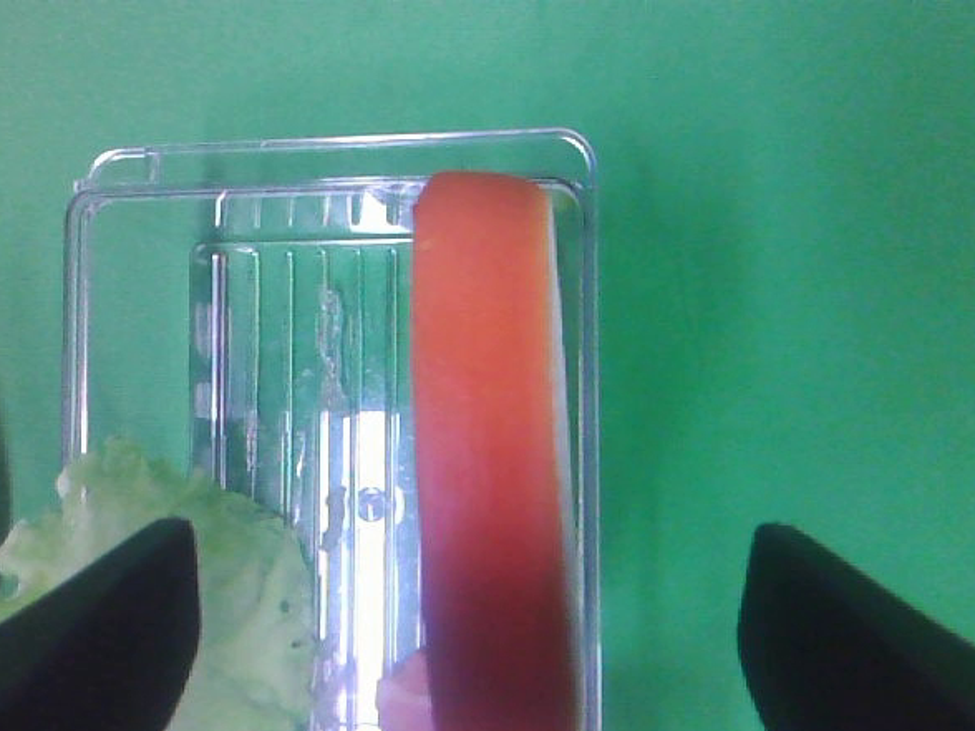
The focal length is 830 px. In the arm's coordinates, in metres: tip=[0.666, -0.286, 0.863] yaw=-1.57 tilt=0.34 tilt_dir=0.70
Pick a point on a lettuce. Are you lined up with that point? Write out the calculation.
Lettuce: pixel (246, 700)
Going straight down, the gripper lands at: (558, 430)
Offset right in the picture ≈ -0.085 m
Offset up in the picture ≈ -0.077 m
Picture right, in the arm's axes = (cos(yaw), sin(yaw)) = (cos(-1.57), sin(-1.57)) = (0.001, -1.000)
Picture up, in the arm's axes = (-sin(yaw), cos(yaw)) = (1.000, 0.001)
Move = offset right × picture right + offset up × picture up = -0.085 × (0.001, -1.000) + (-0.077) × (1.000, 0.001) = (-0.077, 0.085) m
New position = tip + move = (0.666, -0.286) + (-0.077, 0.085) = (0.589, -0.201) m
Distance to move = √((-0.077)² + 0.085²) = 0.115 m
Lined up (within 0.02 m)? 0.115 ≥ 0.02, so no
